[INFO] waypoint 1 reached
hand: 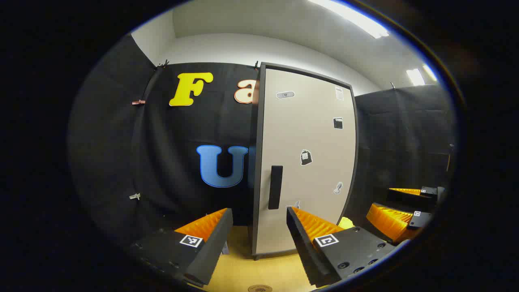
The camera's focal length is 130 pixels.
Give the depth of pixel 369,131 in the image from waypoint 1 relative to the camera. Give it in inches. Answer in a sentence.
That's 36.6 in.
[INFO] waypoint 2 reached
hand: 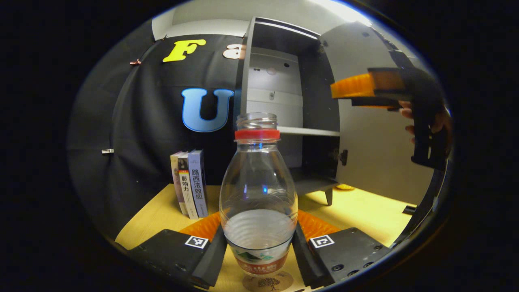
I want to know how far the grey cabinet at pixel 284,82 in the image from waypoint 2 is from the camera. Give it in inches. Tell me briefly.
Somewhere near 24.6 in.
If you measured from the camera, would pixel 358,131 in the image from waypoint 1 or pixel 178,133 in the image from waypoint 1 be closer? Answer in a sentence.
I'd say pixel 358,131 in the image from waypoint 1.
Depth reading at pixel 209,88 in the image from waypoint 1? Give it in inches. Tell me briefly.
Roughly 29.9 in.
